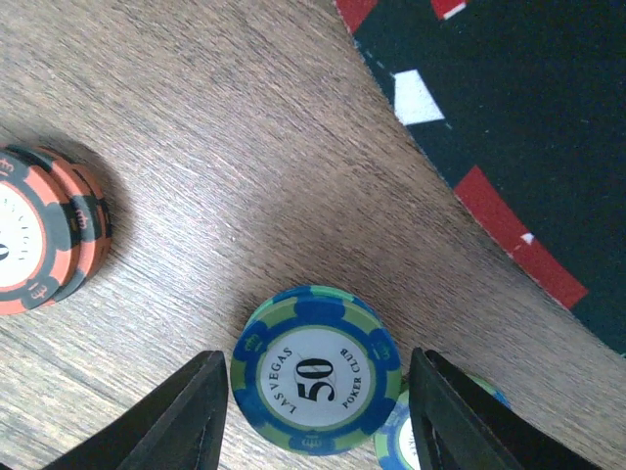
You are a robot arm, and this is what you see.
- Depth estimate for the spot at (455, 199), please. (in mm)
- 94 mm.
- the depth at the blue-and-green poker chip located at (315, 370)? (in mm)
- 91 mm.
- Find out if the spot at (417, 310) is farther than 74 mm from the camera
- Yes.
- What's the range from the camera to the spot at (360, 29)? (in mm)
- 84 mm.
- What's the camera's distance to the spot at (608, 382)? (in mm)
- 103 mm.
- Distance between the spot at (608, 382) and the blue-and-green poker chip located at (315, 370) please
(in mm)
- 82 mm.
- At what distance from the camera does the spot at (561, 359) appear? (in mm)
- 103 mm.
